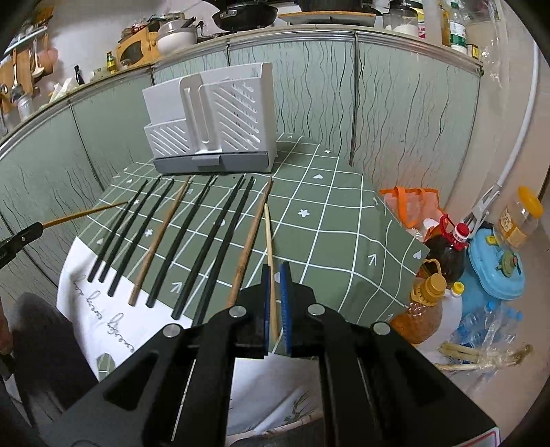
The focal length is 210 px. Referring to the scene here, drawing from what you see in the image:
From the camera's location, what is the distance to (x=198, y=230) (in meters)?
0.260

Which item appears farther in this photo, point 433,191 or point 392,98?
point 433,191

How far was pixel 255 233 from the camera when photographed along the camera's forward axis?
0.249 meters

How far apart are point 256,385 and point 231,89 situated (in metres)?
0.355

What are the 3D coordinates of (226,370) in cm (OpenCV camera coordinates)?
(-1.4, 4.6, 5.1)

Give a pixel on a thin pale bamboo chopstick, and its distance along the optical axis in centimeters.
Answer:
(269, 247), 23.1 centimeters

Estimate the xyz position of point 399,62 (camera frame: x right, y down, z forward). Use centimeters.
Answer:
(37.2, -46.2, 40.7)

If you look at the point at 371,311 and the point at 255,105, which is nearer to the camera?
the point at 371,311

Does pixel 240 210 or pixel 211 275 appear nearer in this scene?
pixel 211 275

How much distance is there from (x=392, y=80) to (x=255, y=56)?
45.9cm

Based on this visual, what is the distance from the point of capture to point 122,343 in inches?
5.64

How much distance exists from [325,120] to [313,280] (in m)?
0.618

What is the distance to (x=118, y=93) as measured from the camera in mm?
601

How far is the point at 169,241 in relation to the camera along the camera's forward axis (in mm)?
250

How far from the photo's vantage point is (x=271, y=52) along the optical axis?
21.36 inches

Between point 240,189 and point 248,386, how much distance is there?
10.33 inches

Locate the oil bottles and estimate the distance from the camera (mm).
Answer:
[443, 247], 408 mm

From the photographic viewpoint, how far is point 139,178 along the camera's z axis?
0.393 meters

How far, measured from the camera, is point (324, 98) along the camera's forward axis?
59.9cm
